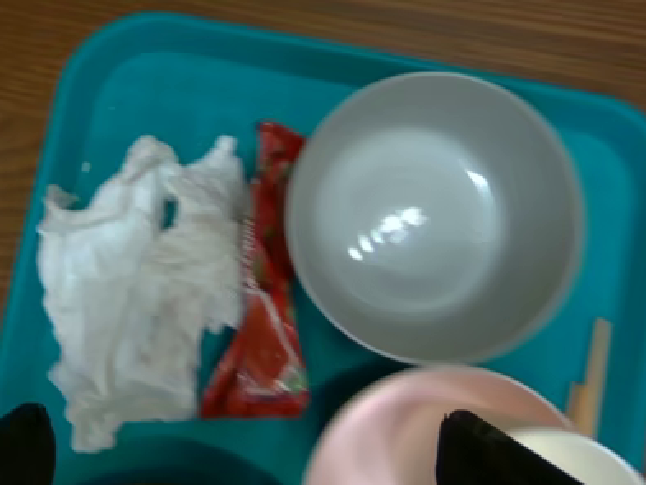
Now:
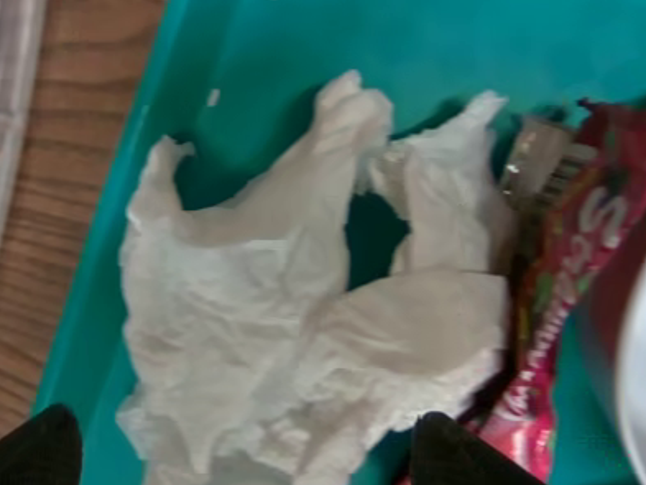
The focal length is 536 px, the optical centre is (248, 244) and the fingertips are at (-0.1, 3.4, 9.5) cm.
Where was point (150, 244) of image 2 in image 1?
[53, 246]
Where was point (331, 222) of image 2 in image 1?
[147, 213]
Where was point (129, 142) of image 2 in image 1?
[35, 201]
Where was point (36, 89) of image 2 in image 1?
out of view
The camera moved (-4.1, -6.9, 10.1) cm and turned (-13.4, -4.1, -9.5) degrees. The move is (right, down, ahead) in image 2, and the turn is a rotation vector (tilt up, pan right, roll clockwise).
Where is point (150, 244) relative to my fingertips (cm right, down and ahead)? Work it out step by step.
In image 1: (53, 246)
Lens distortion: small
With the camera's turn undone = (53, 246) rotated by (13.4, 4.1, 9.5) degrees = (102, 90)
Shift in y = 90 − 244 = -154 px
Pixels from centre = 90 − 244 = -154 px
Depth = (focal length × move down − pixels from centre × move ahead) / shift = (536 × (-6.9) − (-154) × 10.1) / (-154) = (-3698.4 − (-1555.4)) / (-154) = -2143 / (-154) = 13.9 cm
Right of the camera = (x − centre x) × depth / focal length = (150 − 248) × 13.9 / 536 = -2.5 cm
Down from the camera = (y − centre y) × depth / focal length = (244 − 244) × 13.9 / 536 = 0.0 cm
Offset = (right, down, depth) − fingertips = (-2.5, 0.0, 13.9) − (-0.1, 3.4, 9.5) = (-2.4, -3.4, 4.4) cm
Between the fingers? no
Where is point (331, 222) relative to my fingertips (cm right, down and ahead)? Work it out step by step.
In image 1: (147, 213)
Lens distortion: small
With the camera's turn undone = (147, 213) rotated by (13.4, 4.1, 9.5) degrees = (200, 71)
Shift in y = 71 − 222 = -151 px
Pixels from centre = 71 − 244 = -173 px
Depth = (focal length × move down − pixels from centre × move ahead) / shift = (536 × (-6.9) − (-173) × 10.1) / (-151) = (-3698.4 − (-1747.3)) / (-151) = -1951.1 / (-151) = 12.9 cm
Right of the camera = (x − centre x) × depth / focal length = (331 − 248) × 12.9 / 536 = 2.0 cm
Down from the camera = (y − centre y) × depth / focal length = (222 − 244) × 12.9 / 536 = -0.5 cm
Offset = (right, down, depth) − fingertips = (2.0, -0.5, 12.9) − (-0.1, 3.4, 9.5) = (2.1, -3.9, 3.4) cm
Between the fingers? no
